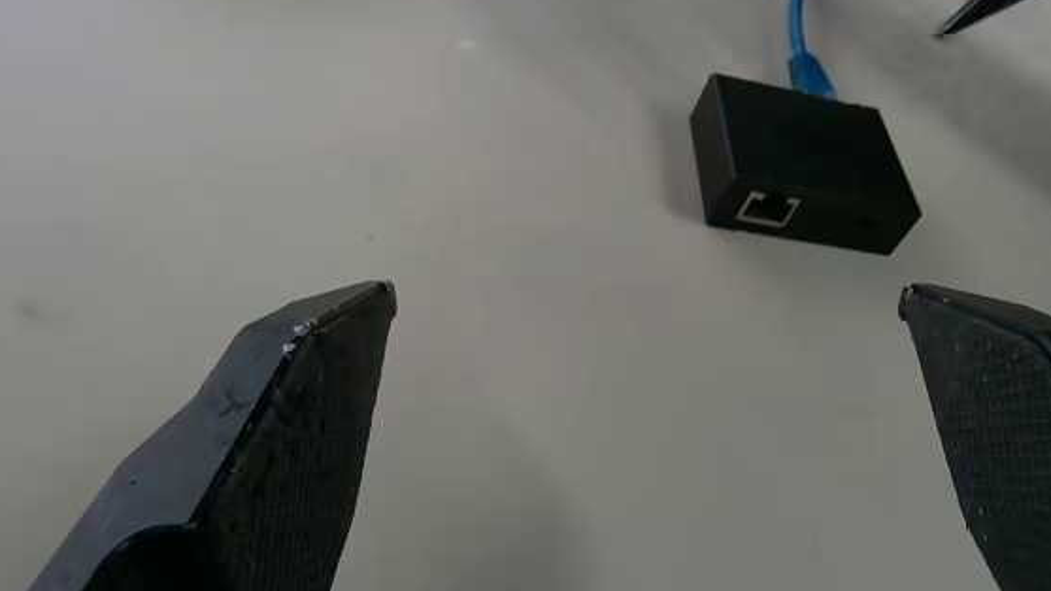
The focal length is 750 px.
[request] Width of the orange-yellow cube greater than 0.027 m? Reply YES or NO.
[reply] I can't see the orange-yellow cube here.
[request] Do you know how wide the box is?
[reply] Roughly 0.058 m.
